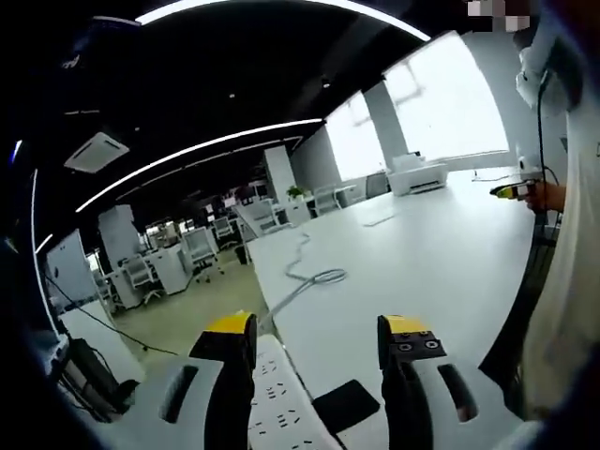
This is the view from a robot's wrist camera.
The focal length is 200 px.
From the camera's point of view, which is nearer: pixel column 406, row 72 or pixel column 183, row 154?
pixel column 406, row 72
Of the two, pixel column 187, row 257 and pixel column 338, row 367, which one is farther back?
pixel column 187, row 257
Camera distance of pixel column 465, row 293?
0.21 m
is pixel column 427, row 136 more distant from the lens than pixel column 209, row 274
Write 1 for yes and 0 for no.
0
